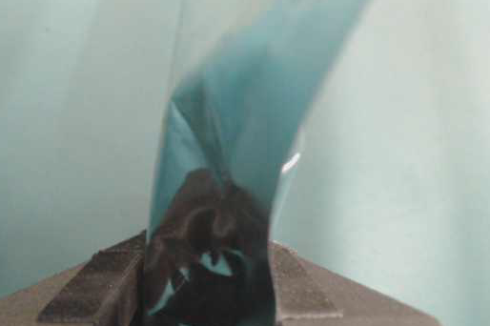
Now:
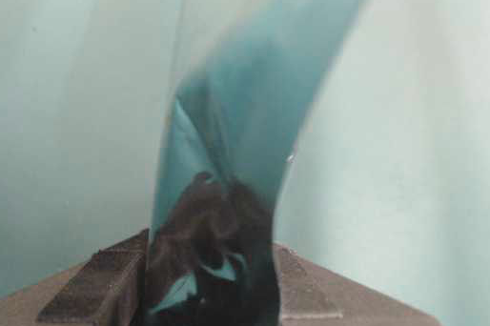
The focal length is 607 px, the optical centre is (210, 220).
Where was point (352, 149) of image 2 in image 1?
[363, 150]
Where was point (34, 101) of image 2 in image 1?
[43, 102]
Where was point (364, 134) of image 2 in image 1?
[376, 135]
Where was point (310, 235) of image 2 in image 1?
[322, 237]
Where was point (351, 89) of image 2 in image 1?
[361, 89]
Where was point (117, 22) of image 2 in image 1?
[126, 23]
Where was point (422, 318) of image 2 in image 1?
on the gripper
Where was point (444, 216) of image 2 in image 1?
[457, 218]
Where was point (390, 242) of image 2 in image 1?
[403, 244]
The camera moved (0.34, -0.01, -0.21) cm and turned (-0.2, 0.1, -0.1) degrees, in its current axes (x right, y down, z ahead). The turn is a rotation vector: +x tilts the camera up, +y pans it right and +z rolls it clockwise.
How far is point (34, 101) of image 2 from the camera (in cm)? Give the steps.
Match in image 1: (43, 102)
Lens distortion: small
Corrected for the turn = (43, 102) rotated by (0.2, -0.1, 0.1) degrees = (42, 99)
Shift in x = 42 - 34 = 8 px, too small to triangulate
Depth ≈ 20.3 cm
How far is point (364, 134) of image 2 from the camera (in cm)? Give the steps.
Match in image 1: (376, 135)
Lens distortion: small
Corrected for the turn = (376, 135) rotated by (0.2, -0.1, 0.1) degrees = (375, 133)
Shift in x = 375 - 364 = 11 px
Pixels from centre = 375 - 210 = 165 px
Depth = (focal length · move right - pixels from centre · move ahead) / shift = (607 · 0.34 - 165 · (-0.21)) / 11 = (206.38 - (-34.65)) / 11 = 241.03 / 11 = 21.9 cm
